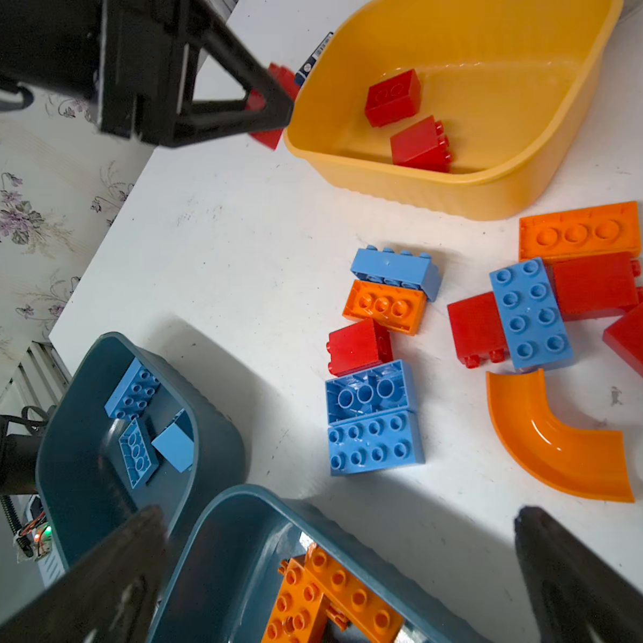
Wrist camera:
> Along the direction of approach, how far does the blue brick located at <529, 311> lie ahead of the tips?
5.3 inches.
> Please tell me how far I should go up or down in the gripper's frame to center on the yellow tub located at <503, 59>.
Up by 5.3 inches.
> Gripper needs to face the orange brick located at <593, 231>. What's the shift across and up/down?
Right by 6.4 inches and up by 1.3 inches.
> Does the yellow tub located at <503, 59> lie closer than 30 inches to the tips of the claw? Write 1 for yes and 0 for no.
1
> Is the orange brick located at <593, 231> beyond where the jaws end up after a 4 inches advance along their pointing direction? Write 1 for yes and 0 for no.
1
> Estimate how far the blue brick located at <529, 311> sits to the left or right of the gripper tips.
Right by 4.7 inches.
